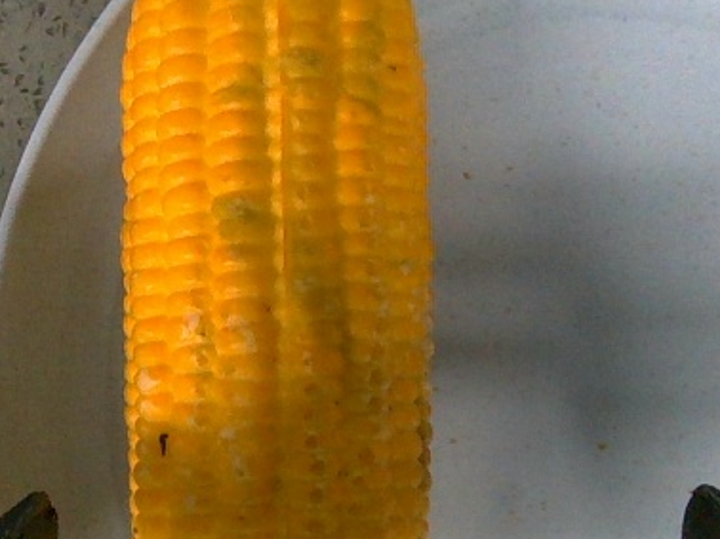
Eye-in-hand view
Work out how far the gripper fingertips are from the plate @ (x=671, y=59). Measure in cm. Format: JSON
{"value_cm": 10.8}
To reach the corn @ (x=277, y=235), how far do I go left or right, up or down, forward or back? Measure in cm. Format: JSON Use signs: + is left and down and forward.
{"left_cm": 1.2, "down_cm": -2.9, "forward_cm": 2.3}
